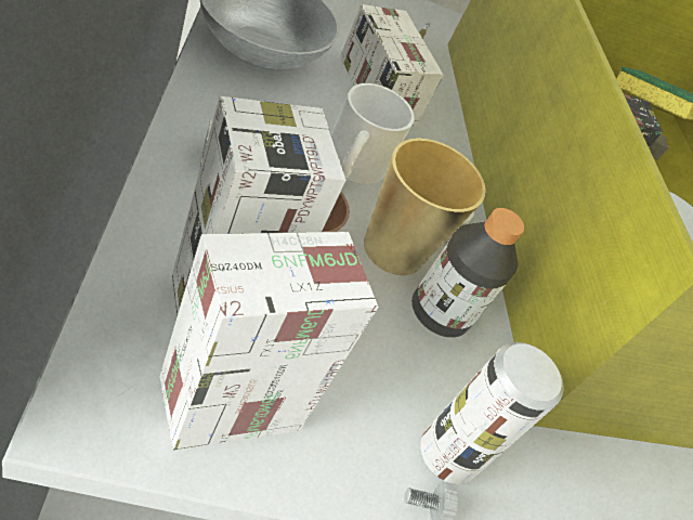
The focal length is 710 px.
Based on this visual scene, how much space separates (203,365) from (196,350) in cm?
1.6

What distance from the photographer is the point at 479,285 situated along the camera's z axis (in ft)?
1.991

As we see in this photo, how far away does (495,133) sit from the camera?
817 mm

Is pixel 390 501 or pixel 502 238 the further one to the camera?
pixel 502 238

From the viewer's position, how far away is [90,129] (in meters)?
0.668

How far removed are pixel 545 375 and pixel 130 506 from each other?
98.9 centimetres

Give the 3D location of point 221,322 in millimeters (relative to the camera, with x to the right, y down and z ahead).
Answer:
(-68, 34, 391)

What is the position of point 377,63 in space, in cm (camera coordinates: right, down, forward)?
(3.6, -22.6, 81.9)

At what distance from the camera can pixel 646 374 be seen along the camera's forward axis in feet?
1.874

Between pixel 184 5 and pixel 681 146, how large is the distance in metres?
0.787

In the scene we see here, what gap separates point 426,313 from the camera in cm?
65.5

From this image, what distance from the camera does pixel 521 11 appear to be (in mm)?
814

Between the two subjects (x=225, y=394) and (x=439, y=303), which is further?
(x=439, y=303)

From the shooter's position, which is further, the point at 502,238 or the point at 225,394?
the point at 502,238

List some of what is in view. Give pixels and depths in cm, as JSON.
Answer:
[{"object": "box", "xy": [391, 56], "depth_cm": 79.7}, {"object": "bolt", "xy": [435, 501], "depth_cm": 53.1}, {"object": "bottle", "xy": [468, 274], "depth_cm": 60.3}]

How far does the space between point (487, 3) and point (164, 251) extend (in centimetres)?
55.1

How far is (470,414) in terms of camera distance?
1.670ft

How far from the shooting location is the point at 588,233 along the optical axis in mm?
608
